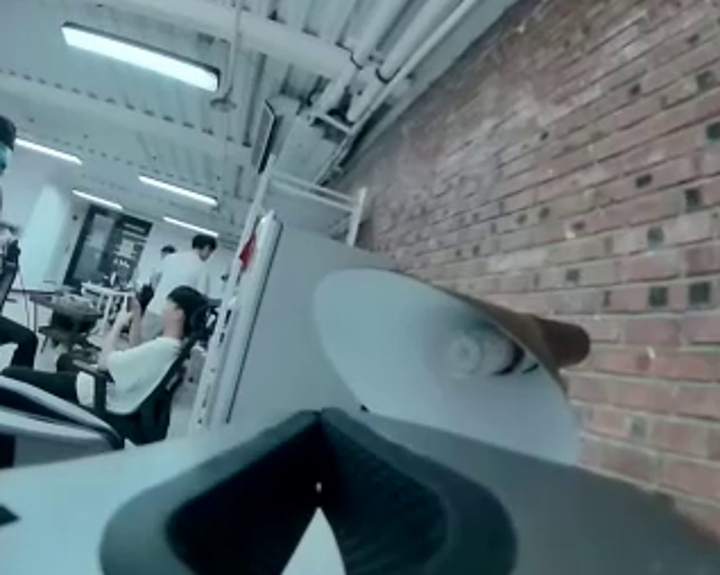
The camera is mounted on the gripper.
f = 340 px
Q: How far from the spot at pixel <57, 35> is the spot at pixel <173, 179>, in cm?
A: 208.9 centimeters
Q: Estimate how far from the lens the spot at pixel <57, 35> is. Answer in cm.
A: 179.9 centimeters
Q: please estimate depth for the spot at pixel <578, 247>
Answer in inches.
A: 28.5 inches
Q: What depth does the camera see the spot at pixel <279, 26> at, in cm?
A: 169.5 centimeters
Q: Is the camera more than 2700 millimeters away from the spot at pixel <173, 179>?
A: yes
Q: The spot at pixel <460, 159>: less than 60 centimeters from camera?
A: no
